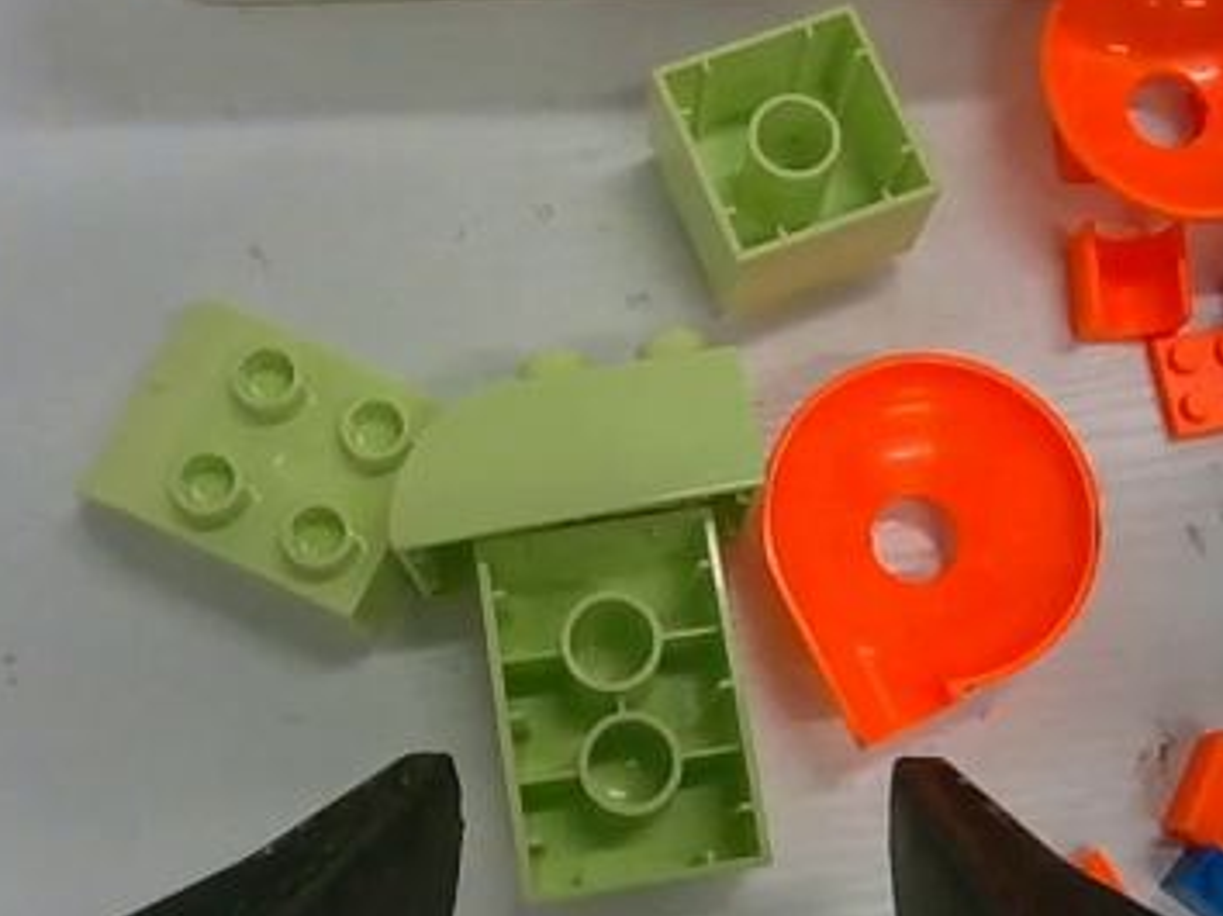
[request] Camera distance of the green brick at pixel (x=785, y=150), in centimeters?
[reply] 19.6 cm or so.
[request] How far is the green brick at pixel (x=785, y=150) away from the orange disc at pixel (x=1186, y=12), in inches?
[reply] approx 2.7 in
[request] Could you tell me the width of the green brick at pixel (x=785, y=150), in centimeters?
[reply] Probably around 3.5 cm.
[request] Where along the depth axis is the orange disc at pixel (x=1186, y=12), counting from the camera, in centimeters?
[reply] Roughly 20.6 cm from the viewpoint.
